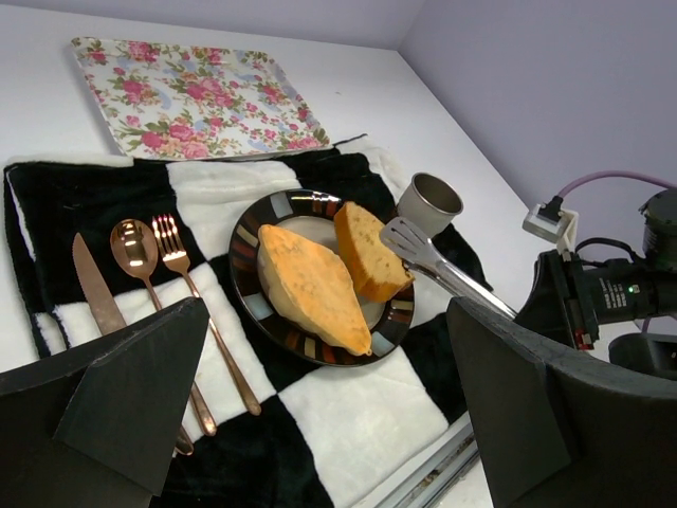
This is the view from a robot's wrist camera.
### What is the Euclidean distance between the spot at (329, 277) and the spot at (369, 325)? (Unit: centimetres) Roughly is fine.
8

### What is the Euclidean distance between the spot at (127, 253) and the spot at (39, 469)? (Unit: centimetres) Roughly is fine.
33

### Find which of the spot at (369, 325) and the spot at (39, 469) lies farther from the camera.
spot at (369, 325)

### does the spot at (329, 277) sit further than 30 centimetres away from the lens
yes

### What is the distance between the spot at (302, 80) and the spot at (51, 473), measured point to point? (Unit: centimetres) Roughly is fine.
71

